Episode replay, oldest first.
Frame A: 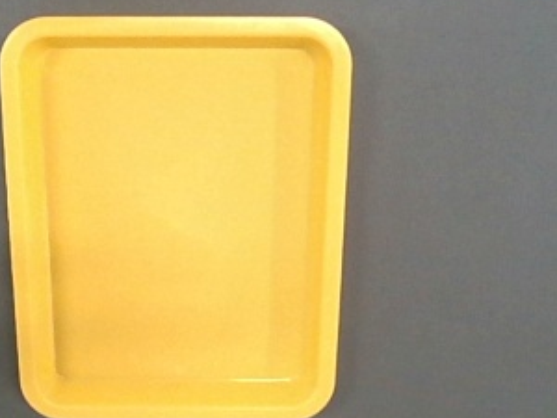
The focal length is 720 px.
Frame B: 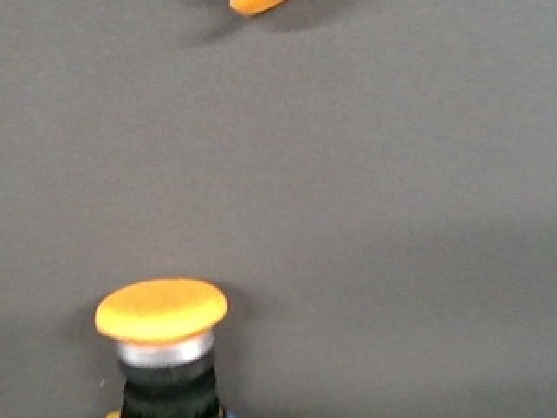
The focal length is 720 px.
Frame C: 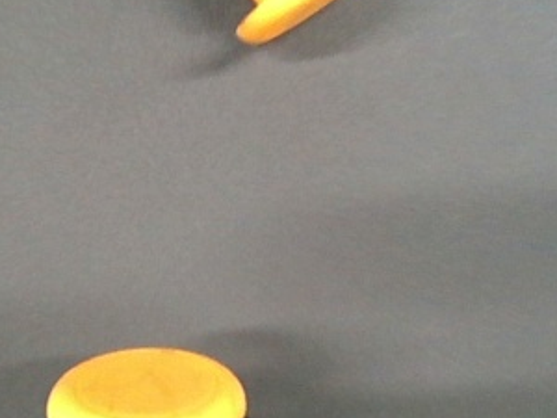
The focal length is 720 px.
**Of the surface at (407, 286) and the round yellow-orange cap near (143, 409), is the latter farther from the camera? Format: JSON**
{"value": false}

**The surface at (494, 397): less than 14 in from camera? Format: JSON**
{"value": true}

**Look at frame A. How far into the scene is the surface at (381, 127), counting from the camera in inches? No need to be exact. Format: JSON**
{"value_in": 23}

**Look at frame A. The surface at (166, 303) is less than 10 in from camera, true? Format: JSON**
{"value": false}

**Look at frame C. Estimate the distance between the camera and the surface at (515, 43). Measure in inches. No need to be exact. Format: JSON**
{"value_in": 8}

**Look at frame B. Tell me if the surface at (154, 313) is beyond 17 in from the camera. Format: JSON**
{"value": false}

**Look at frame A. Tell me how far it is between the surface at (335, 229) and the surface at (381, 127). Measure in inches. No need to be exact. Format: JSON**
{"value_in": 4}

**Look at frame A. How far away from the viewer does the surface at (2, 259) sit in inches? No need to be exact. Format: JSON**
{"value_in": 23}

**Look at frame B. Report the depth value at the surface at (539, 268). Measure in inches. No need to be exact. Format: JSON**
{"value_in": 9}

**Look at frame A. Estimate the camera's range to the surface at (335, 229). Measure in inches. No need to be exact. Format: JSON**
{"value_in": 23}

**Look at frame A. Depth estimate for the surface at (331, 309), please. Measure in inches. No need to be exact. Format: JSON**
{"value_in": 23}

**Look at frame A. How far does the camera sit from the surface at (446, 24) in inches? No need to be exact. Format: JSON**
{"value_in": 23}

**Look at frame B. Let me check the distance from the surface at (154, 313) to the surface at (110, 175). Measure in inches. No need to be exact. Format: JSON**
{"value_in": 2}

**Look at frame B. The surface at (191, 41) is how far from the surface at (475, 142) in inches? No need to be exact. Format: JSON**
{"value_in": 4}

